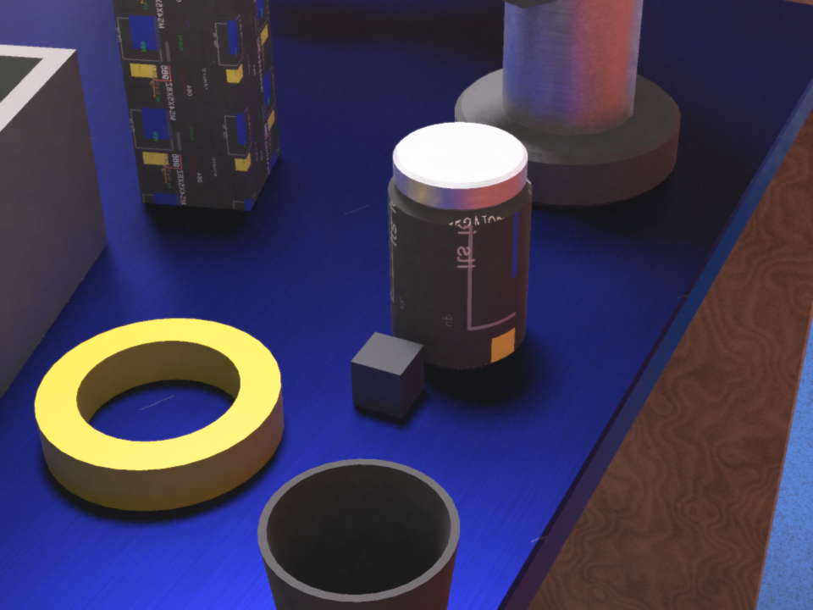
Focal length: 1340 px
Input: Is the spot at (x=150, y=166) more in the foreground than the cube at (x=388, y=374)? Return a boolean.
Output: False
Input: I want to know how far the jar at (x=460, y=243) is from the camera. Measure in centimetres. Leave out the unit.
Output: 62.5
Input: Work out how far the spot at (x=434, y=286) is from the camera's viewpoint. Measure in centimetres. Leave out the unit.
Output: 64.2
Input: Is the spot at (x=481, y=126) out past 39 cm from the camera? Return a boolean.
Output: True
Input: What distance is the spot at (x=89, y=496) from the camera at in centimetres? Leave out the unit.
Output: 59.7
